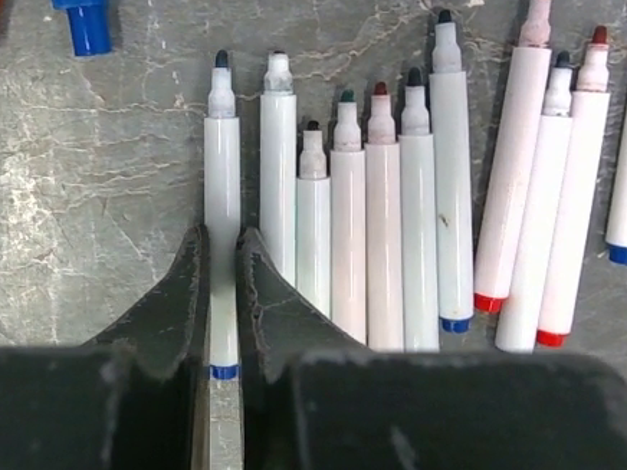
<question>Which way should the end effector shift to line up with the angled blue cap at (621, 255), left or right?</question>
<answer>right</answer>
